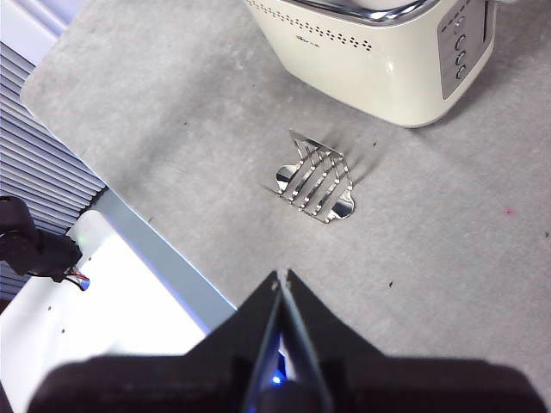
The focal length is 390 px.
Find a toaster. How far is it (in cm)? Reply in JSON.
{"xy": [397, 59], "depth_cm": 32.8}
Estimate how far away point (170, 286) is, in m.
0.510
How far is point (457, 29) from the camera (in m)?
0.324
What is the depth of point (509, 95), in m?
0.415
